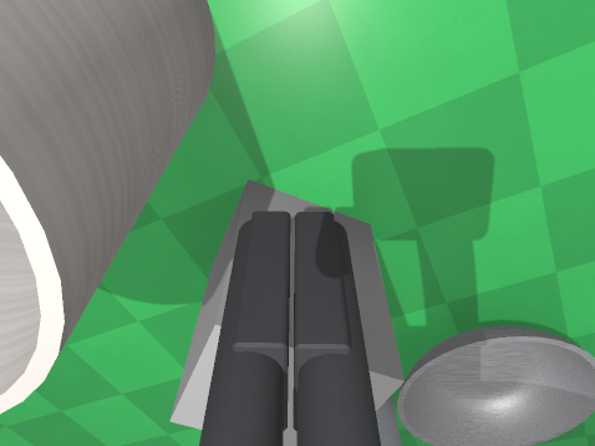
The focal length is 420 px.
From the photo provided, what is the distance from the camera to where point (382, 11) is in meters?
0.128

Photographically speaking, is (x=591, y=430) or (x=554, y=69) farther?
(x=591, y=430)

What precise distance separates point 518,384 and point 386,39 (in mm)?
192

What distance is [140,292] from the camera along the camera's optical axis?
0.201 m

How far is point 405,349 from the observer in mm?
221

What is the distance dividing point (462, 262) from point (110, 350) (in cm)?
18.4

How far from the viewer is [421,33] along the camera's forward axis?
0.132 m

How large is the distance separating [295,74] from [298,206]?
49mm

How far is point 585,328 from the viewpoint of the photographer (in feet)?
0.687

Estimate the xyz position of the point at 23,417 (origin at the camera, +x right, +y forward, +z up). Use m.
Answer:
(-0.174, 0.268, -0.123)

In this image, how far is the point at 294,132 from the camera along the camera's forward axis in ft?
0.499

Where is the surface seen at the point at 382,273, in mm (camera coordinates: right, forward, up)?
(38, 191, -22)

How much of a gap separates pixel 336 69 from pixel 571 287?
146 mm

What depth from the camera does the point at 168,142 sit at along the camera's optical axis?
0.309 ft

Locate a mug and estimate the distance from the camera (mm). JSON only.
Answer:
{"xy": [50, 120], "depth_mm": 49}

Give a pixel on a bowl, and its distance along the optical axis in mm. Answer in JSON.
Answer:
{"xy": [499, 390], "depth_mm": 233}

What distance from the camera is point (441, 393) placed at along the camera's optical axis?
0.233 meters
